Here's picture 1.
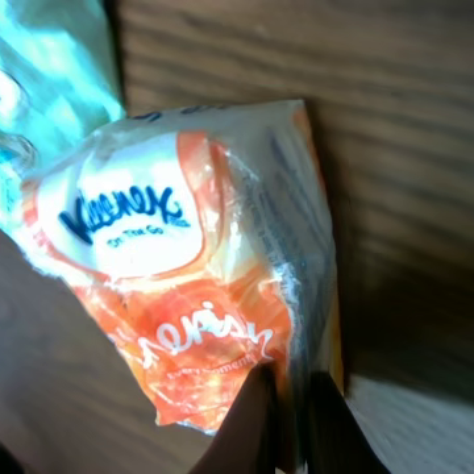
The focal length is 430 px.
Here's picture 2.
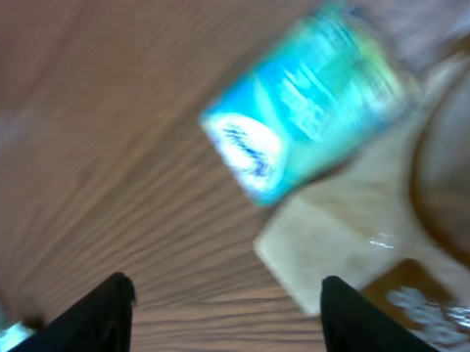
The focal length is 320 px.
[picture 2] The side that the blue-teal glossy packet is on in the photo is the right.
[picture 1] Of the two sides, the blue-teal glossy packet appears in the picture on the left.
